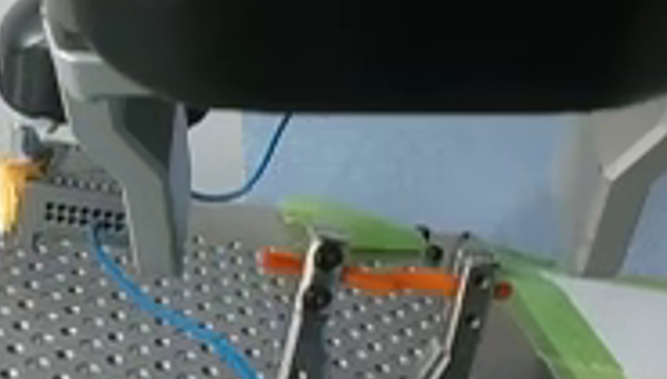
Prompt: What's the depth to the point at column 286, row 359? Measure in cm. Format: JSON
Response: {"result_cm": 17.0}

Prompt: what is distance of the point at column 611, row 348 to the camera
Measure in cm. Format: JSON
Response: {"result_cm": 57.7}

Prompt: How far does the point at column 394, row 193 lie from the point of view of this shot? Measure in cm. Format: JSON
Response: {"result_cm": 72.5}

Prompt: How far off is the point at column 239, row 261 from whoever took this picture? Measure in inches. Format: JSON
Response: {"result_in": 22.6}

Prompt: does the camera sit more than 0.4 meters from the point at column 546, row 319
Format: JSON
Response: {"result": true}

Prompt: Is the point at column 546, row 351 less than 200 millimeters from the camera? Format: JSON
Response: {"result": false}

